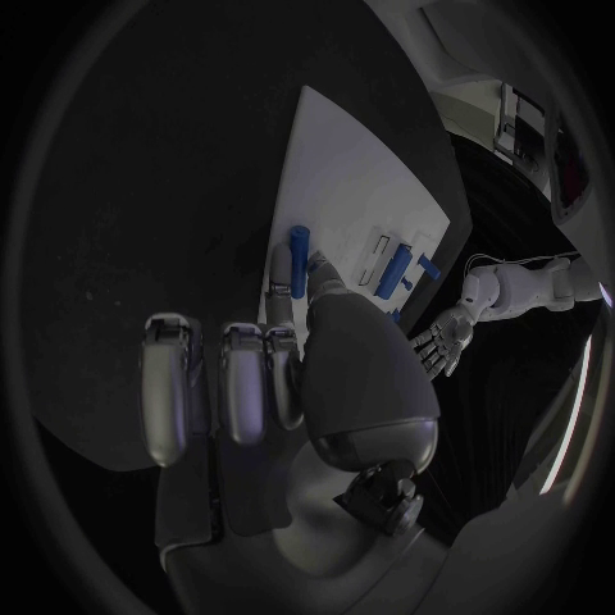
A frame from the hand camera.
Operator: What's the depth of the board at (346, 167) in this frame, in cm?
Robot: I'd estimate 12.1 centimetres.
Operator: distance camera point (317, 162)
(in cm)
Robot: Maybe 10.9 centimetres.
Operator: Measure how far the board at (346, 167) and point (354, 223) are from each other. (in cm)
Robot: Approximately 5.0 centimetres.
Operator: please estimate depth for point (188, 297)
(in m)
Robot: Point (188, 297) sits about 0.124 metres away.
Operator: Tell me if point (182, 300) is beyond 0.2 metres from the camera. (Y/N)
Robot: N
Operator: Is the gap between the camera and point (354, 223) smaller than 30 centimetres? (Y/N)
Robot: Y
